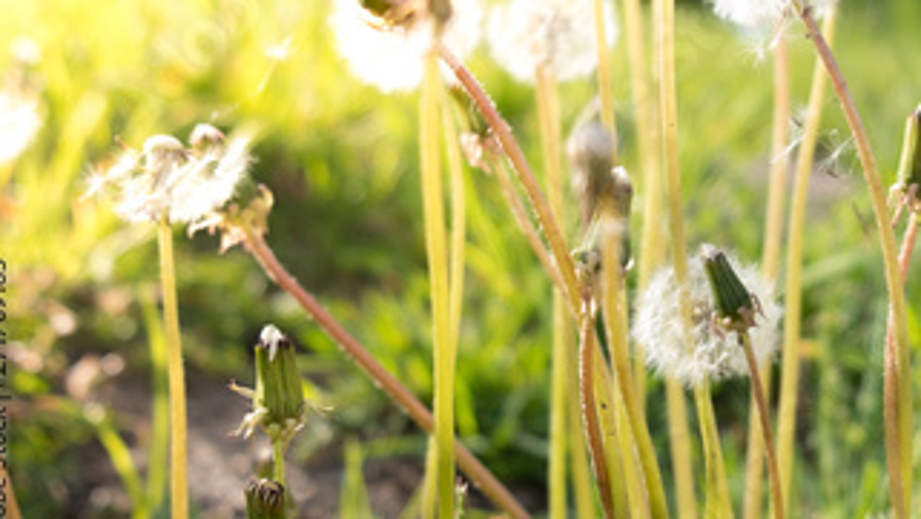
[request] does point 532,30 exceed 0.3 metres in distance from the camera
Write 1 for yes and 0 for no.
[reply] 1
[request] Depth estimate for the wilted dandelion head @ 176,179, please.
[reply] 0.493 metres
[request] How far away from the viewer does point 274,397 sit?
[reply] 0.503 metres
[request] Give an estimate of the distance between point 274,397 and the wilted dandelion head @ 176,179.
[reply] 0.064 metres
